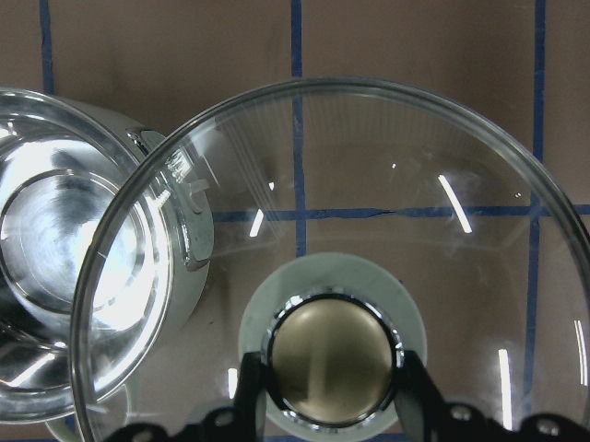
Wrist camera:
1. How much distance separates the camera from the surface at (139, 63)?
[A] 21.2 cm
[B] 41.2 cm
B
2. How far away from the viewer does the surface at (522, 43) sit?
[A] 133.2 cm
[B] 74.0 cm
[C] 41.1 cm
C
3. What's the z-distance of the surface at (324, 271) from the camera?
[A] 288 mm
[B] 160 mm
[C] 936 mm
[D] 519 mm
B
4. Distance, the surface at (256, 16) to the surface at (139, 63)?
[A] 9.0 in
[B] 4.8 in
B
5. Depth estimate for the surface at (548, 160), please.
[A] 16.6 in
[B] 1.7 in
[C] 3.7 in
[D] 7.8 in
A
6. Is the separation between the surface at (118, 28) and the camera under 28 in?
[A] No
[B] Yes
B
